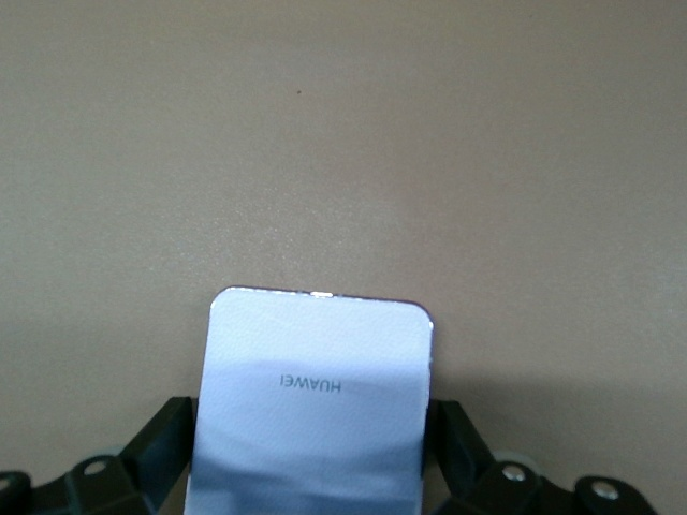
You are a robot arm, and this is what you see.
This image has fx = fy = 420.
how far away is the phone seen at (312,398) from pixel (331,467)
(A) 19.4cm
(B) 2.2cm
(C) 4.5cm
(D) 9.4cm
B
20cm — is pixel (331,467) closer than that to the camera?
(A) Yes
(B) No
A
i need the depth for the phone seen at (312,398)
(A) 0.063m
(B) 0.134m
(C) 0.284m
B
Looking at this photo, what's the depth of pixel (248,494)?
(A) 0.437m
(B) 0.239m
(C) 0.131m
C
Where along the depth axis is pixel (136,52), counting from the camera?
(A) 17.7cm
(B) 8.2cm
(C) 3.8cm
A
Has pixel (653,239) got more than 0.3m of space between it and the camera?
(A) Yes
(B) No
B
